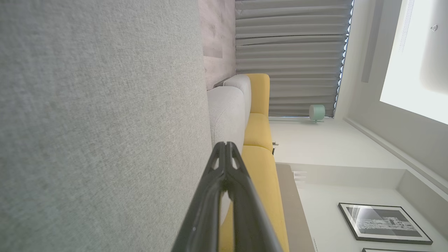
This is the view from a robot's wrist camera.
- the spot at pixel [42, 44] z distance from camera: 8cm.
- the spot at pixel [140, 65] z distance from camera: 15cm.
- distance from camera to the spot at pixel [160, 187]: 18cm.
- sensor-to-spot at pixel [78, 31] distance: 10cm.
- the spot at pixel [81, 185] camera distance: 10cm.
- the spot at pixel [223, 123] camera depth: 70cm.
